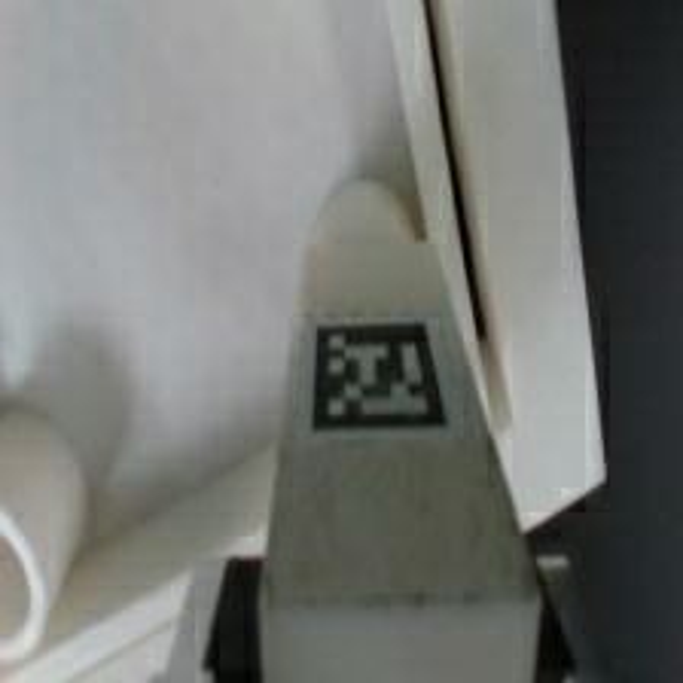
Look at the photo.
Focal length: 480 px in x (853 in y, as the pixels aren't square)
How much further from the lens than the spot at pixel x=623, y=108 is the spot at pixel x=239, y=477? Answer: Relative to the spot at pixel x=623, y=108, the spot at pixel x=239, y=477 is further back by 0.8 in.
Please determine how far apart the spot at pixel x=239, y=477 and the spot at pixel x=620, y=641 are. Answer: The estimated distance from the spot at pixel x=620, y=641 to the spot at pixel x=239, y=477 is 5.4 in.
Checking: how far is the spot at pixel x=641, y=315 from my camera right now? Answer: The spot at pixel x=641, y=315 has a depth from the camera of 5.6 in.
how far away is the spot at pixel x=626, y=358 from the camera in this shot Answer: The camera depth at the spot at pixel x=626, y=358 is 5.7 in.
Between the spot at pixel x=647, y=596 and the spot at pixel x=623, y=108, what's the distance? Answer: The direct distance between the spot at pixel x=647, y=596 and the spot at pixel x=623, y=108 works out to 3.9 in.
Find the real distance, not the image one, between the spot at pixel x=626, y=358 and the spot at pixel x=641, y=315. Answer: The distance from the spot at pixel x=626, y=358 to the spot at pixel x=641, y=315 is 0.3 in.
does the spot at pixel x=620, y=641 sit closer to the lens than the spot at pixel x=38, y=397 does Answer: No
